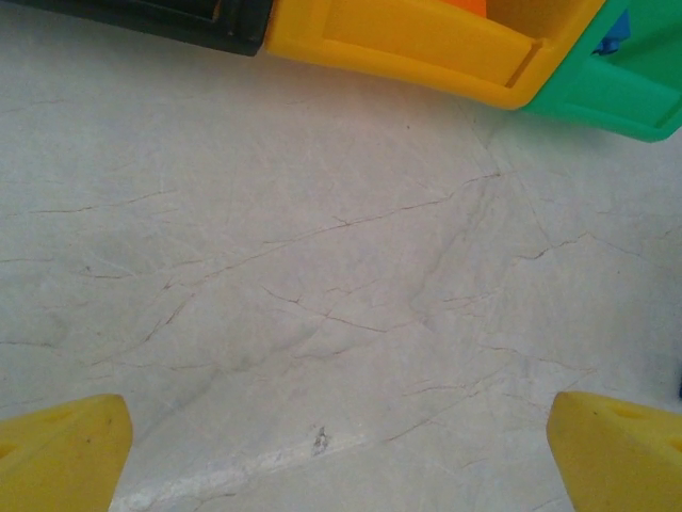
Q1. what depth is the black bin @ [160, 22] at
Report lengths in mm. Number only.
A1. 116

Q2. what depth is the surface at [124, 358] at
Report lengths in mm. Number only.
A2. 140

Q3. what depth is the surface at [372, 324] at
Report lengths in mm. Number only.
A3. 185

Q4. what depth is the surface at [539, 126] at
Report lengths in mm. Number only.
A4. 236

